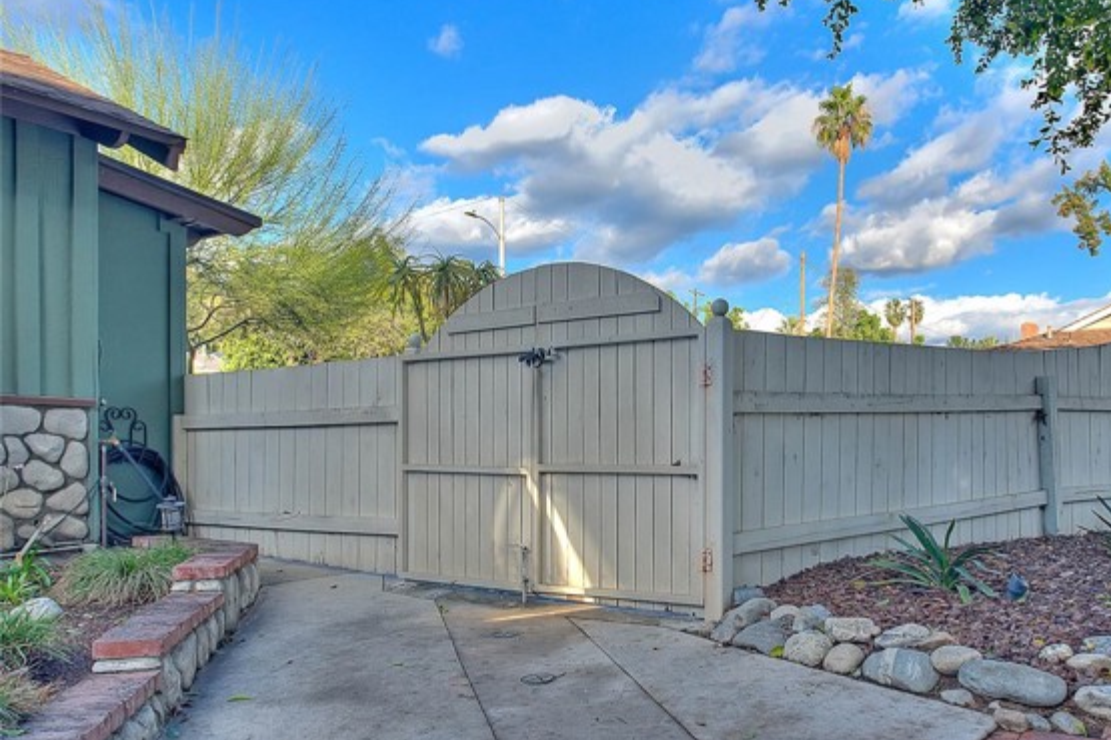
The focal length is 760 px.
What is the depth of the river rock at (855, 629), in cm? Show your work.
Opposite edges: (822, 629), (880, 630)
Physical span ~ 27.1 cm
Span in the image = sqrt((880 - 822)**2 + (630 - 629)**2) = 58 px
Distance from the camera = focal length * physical span / span in the image = 760 * 27.1 / 58 = 355.1 cm
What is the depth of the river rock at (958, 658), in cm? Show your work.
Opposite edges: (930, 656), (982, 656)
Physical span ~ 22.3 cm
Span in the image = 982 - 930 = 52 px
Distance from the camera = focal length * physical span / span in the image = 760 * 22.3 / 52 = 325.9 cm
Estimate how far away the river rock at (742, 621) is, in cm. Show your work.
Opposite edges: (712, 639), (769, 598)
Physical span ~ 36.6 cm
Span in the image = sqrt((769 - 712)**2 + (639 - 598)**2) = 70 px
Distance from the camera = focal length * physical span / span in the image = 760 * 36.6 / 70 = 397.4 cm
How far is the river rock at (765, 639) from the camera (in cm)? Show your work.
Opposite edges: (737, 634), (783, 645)
Physical span ~ 23.8 cm
Span in the image = sqrt((783 - 737)**2 + (645 - 634)**2) = 47 px
Distance from the camera = focal length * physical span / span in the image = 760 * 23.8 / 47 = 384.9 cm
